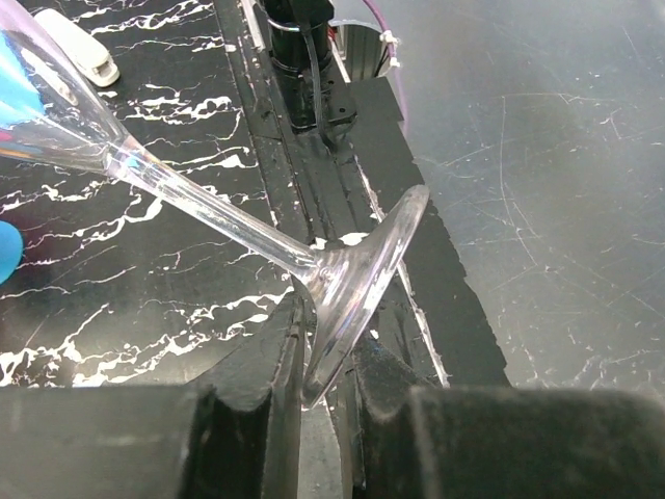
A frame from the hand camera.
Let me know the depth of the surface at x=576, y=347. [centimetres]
around 37.0 cm
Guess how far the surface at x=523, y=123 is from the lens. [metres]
around 0.472 m
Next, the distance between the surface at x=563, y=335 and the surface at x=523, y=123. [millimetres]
around 226 mm
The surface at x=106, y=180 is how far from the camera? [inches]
around 17.2 in
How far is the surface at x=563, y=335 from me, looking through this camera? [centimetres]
around 37.4 cm
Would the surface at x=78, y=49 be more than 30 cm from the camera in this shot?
yes
